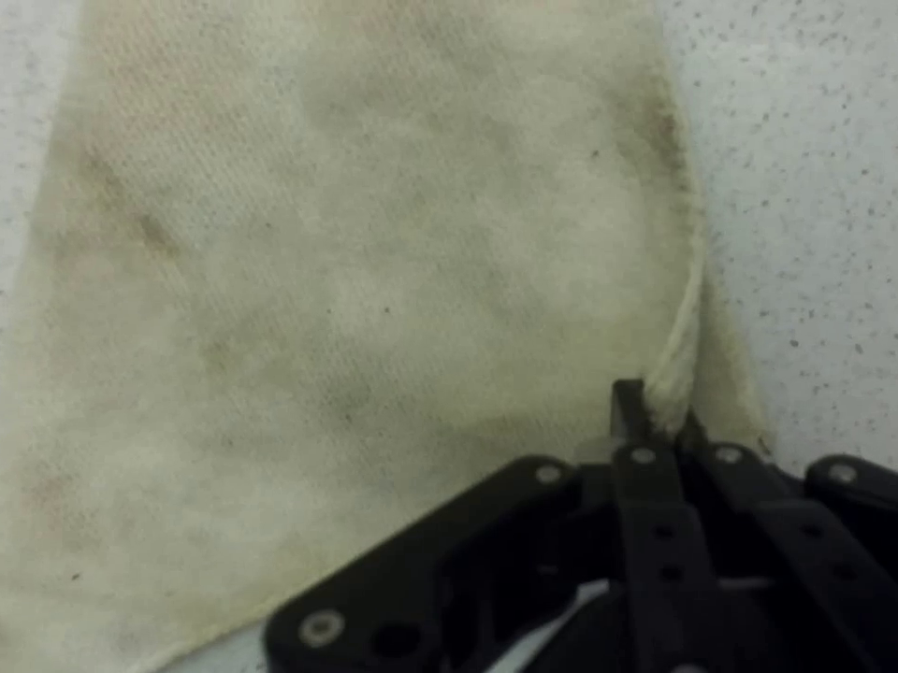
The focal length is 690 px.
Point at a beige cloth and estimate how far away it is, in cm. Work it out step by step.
Location: (353, 279)
Opposite edges: (8, 336), (666, 336)
Span in pixels = 666 - 8 = 658 px
Physical span ~ 18.0 cm
Depth = focal length * physical span / span in pixels = 690 * 18.0 / 658 = 18.9 cm
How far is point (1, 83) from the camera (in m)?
0.170
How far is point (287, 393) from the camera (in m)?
0.192
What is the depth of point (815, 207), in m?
0.188
